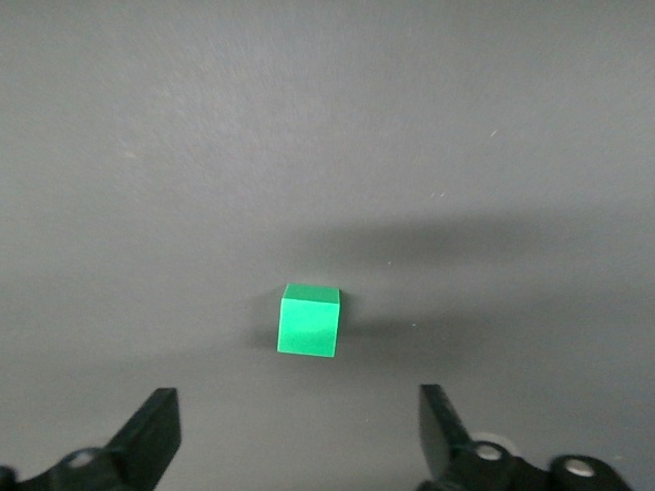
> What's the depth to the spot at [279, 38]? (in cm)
26.2 centimetres
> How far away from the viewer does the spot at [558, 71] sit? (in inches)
10.4 inches
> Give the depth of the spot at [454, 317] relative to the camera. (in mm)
291 millimetres
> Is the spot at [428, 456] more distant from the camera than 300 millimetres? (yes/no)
No
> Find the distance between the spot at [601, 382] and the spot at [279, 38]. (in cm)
31.7 centimetres
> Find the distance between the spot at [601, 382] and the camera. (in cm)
29.8 centimetres
